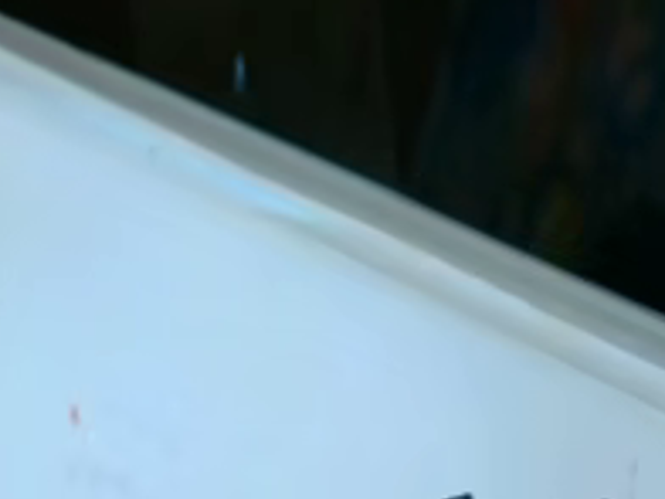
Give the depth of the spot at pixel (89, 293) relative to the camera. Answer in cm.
73.3cm
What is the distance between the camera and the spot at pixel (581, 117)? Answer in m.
0.650m
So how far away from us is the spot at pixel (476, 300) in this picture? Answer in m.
0.558m
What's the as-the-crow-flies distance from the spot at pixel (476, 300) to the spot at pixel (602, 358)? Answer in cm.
7.4cm
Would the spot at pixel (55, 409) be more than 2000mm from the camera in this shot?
no
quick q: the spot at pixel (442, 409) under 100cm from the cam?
yes
